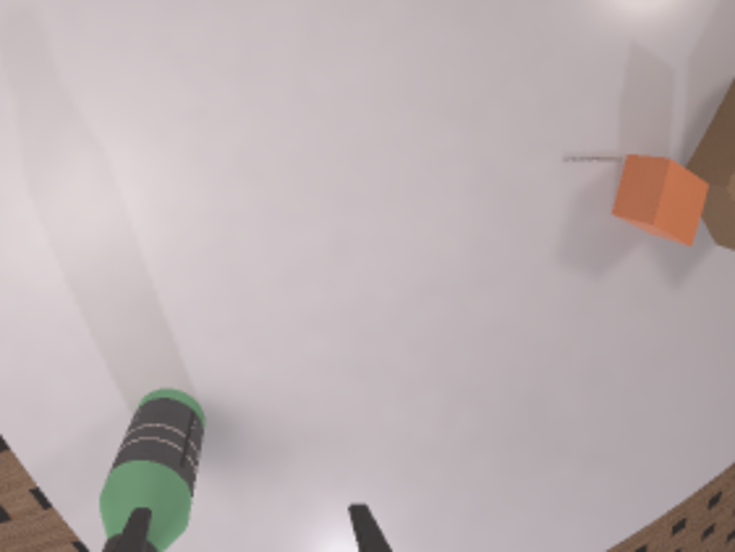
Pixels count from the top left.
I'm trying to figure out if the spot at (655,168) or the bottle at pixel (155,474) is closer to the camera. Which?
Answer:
The bottle at pixel (155,474)
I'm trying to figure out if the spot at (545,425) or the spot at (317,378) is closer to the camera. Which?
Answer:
The spot at (317,378)
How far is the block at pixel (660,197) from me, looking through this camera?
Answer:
322 mm
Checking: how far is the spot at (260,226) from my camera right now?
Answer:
319 mm
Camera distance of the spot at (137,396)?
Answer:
328 mm
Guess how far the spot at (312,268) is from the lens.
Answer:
333 mm
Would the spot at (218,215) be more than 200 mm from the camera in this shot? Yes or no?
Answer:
Yes
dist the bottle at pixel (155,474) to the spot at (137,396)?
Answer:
108 mm
